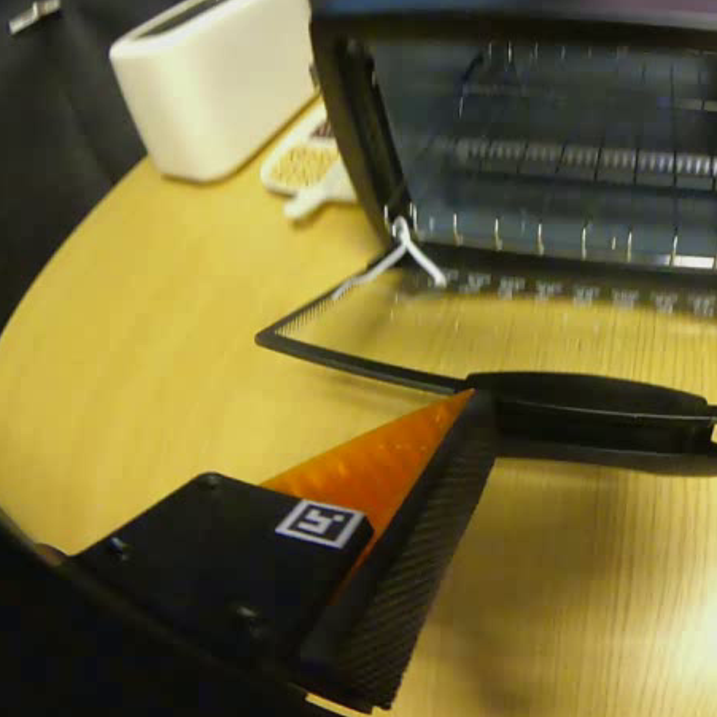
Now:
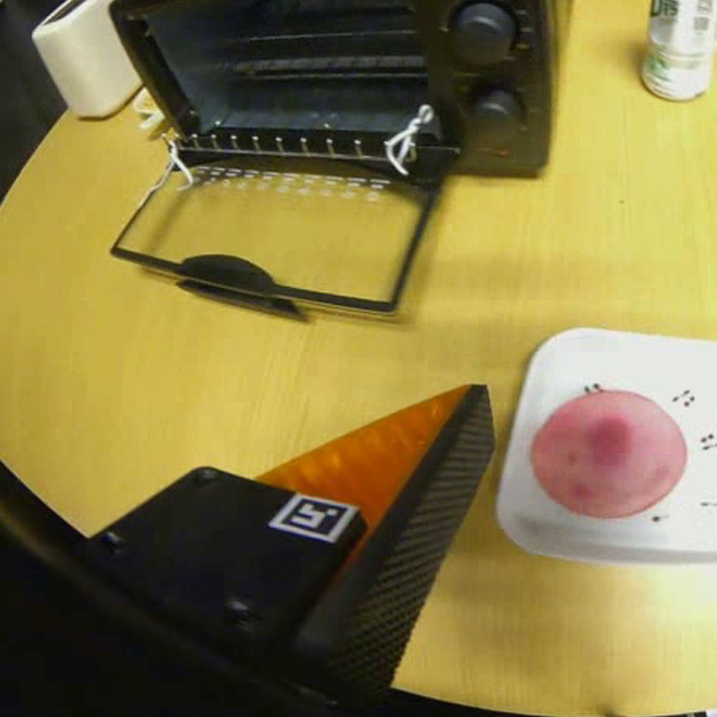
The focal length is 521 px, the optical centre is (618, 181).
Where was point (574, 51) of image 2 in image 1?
out of view
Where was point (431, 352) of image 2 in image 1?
out of view
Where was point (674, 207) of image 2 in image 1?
out of view
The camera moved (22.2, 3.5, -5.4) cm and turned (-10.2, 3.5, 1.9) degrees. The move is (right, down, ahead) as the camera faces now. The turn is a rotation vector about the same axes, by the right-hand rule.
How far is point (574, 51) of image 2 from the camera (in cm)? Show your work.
Match in image 1: out of view, so can't triangulate
Depth by eye ≈ 50.2 cm
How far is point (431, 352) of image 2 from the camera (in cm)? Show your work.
Match in image 1: out of view, so can't triangulate
Depth by eye ≈ 28.1 cm
